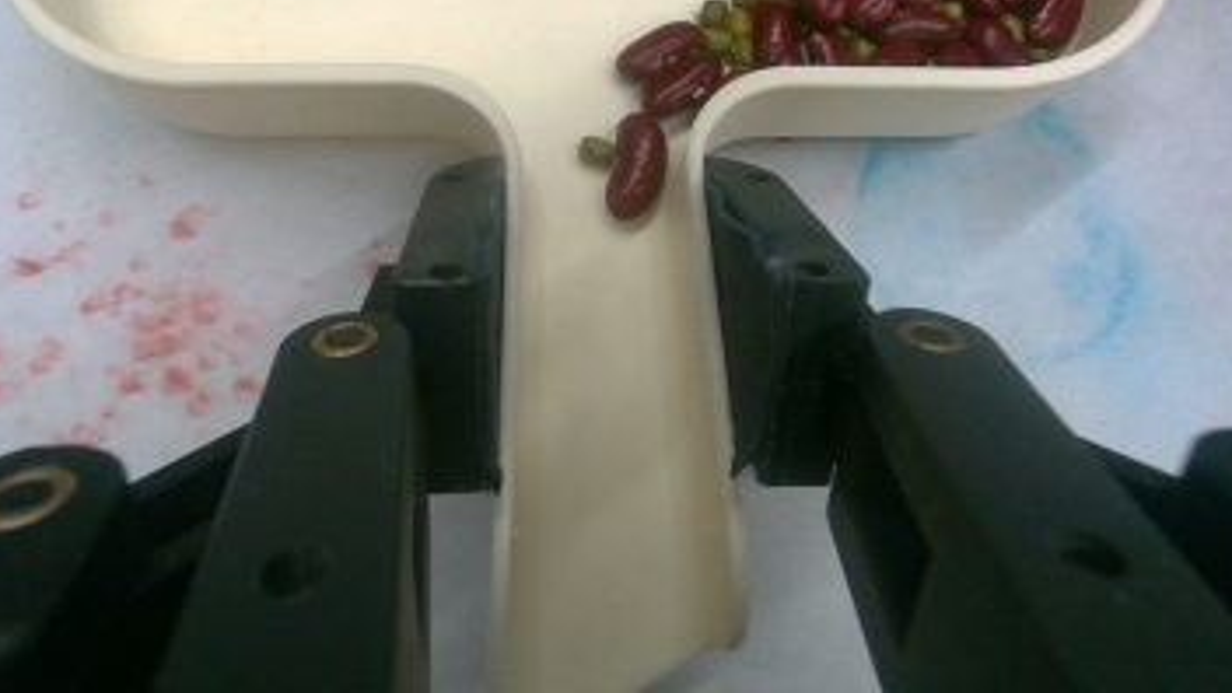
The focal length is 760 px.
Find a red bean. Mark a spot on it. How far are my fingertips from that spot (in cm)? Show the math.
Where the fingertips would meet: at (594, 240), depth ~ 10.8 cm
Red bean: at (638, 169), depth ~ 10.4 cm
Ahead = object depth - fingertip depth = 10.4 - 10.8 = -0.4 cm
Right of the fingertips ~ 0.6 cm
Down from the fingertips ~ -0.9 cm
Straight-line distance = sqrt(ahead**2 + right**2 + down**2) = sqrt((-0.4)**2 + 0.6**2 + (-0.9)**2) = 1.2 cm
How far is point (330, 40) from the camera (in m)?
0.118
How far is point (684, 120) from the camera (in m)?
0.109
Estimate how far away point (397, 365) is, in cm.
6.3
